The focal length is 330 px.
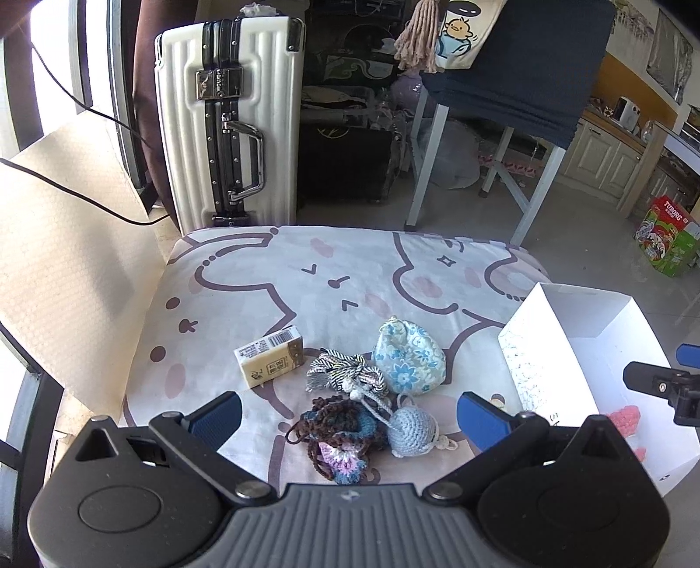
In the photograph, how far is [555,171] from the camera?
2.215ft

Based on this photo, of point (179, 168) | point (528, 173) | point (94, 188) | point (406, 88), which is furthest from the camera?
point (528, 173)

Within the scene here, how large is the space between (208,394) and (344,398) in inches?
6.24

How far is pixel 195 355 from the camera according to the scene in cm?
38.2

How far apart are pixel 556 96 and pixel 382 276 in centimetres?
62.8

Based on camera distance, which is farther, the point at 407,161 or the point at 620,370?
the point at 407,161

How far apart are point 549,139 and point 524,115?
9.7 centimetres

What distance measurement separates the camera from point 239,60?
34.1 centimetres

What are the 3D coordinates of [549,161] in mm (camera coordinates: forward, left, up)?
(671, -532, 417)

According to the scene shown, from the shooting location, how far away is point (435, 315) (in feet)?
1.542

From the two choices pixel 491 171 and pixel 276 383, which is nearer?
pixel 276 383

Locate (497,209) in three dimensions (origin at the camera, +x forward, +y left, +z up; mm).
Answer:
(1099, -566, 417)

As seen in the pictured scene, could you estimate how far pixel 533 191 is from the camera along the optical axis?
1.292m

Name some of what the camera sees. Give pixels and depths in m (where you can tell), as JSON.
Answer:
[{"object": "white suitcase", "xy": [228, 126], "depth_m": 0.412}, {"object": "grey-blue crochet ball", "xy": [413, 430], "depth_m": 0.300}, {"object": "colourful carton", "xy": [666, 235]}, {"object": "cartoon-print cushion", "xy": [307, 280], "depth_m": 0.481}, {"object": "striped tassel", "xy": [341, 372], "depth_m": 0.353}, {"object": "cable", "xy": [78, 195]}]

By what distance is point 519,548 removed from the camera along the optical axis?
0.040 metres

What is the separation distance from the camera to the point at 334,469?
0.298 meters

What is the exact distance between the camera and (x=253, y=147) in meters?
0.451

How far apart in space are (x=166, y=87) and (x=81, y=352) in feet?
1.312
